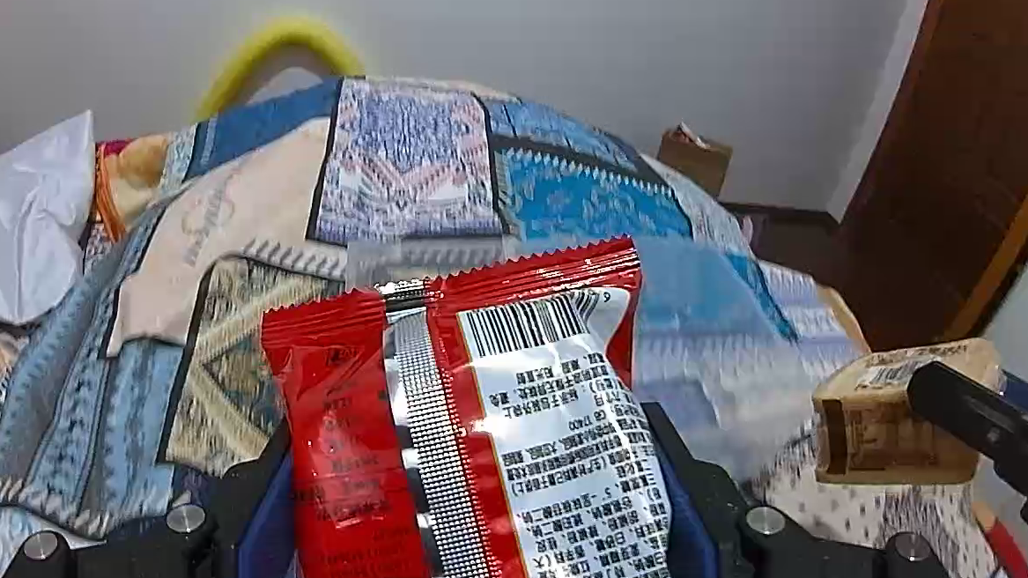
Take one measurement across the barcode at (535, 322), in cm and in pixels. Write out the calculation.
Actual size ≈ 2.5 cm
Opposite edges: (469, 335), (589, 313)
Size in pixels = √((589 − 469)² + (335 − 313)²) = 122 px
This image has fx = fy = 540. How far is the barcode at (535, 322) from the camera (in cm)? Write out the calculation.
Distance from the camera = focal length × actual size / size in pixels = 540 × 2.5 / 122 = 11.1 cm
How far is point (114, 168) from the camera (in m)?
0.613
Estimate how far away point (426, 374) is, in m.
0.099
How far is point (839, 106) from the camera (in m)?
1.677
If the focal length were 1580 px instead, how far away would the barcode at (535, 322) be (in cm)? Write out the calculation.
Distance from the camera = focal length × actual size / size in pixels = 1580 × 2.5 / 122 = 32.4 cm
